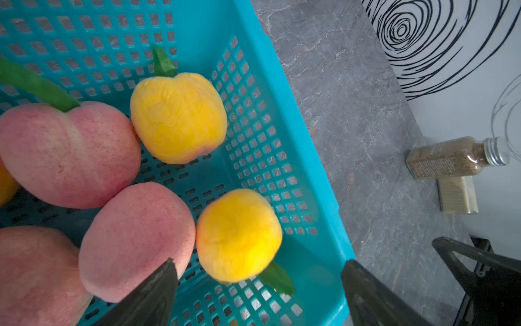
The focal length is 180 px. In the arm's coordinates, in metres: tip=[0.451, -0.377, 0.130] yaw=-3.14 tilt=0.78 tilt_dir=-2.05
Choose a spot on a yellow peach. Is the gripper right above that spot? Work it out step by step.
Yellow peach: pixel (239, 235)
Going straight down, the gripper lands at: (235, 250)
Gap right in the picture: about 0.003 m
Gap up in the picture: about 0.010 m
Picture right, in the arm's axes = (cos(yaw), sin(yaw)) = (cos(-3.14), sin(-3.14)) = (-1.000, -0.002)
Picture up, in the arm's axes = (-sin(yaw), cos(yaw)) = (0.002, -1.000)
Move = gap right * picture right + gap up * picture up = 0.003 * (-1.000, -0.002) + 0.010 * (0.002, -1.000) = (-0.003, -0.010) m
New position = tip + move = (0.451, -0.377) + (-0.003, -0.010) = (0.448, -0.387) m
Distance to move = sqrt((-0.003)^2 + (-0.010)^2) = 0.010 m
Lined up (within 0.02 m)? 0.010 < 0.02, so yes
